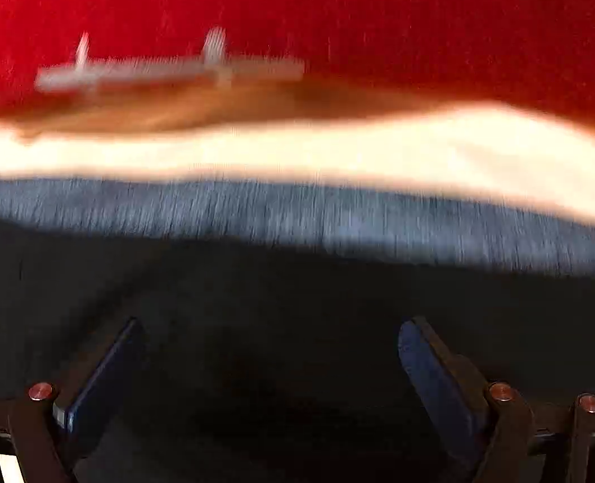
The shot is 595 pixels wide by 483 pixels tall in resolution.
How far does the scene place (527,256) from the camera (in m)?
0.139

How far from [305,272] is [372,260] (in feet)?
0.097

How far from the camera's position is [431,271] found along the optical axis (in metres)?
0.144

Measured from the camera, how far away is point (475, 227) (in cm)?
14.4

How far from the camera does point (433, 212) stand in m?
0.147

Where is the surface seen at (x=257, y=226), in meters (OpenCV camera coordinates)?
(-0.018, -0.007, 0.155)

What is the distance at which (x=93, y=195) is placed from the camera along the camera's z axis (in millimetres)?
164

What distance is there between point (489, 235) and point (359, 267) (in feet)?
0.208

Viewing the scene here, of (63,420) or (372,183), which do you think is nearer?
(63,420)

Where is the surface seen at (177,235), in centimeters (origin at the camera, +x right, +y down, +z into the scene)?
(-5.6, -0.3, 15.7)

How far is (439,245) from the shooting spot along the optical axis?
0.145m

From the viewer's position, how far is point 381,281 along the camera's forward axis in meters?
0.145

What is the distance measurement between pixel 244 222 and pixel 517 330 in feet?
0.451

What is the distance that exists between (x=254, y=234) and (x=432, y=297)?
8.3cm

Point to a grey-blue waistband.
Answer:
[324, 216]

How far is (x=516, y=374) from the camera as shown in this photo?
12.9 cm

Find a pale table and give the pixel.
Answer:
(324, 149)
